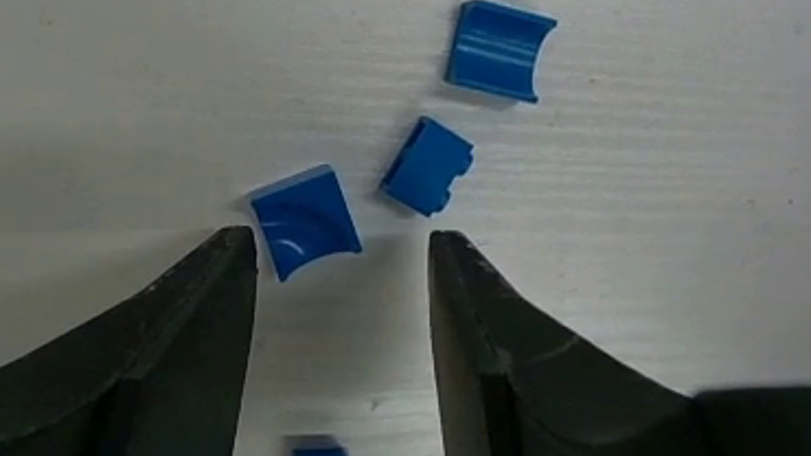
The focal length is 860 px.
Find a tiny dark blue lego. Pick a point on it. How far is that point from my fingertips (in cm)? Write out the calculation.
Where the fingertips would meet: at (352, 248), depth ≈ 14.9 cm
Tiny dark blue lego: at (437, 154), depth ≈ 15.6 cm
Forward = object depth - fingertip depth = 15.6 - 14.9 = 0.7 cm
Right of the fingertips ≈ 1.5 cm
Down from the fingertips ≈ -1.6 cm
Total distance = √(forward² + right² + down²) = √(0.7² + 1.5² + (-1.6)²) = 2.3 cm
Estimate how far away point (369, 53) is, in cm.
15.8
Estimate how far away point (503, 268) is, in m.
0.168
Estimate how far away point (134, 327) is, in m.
0.098
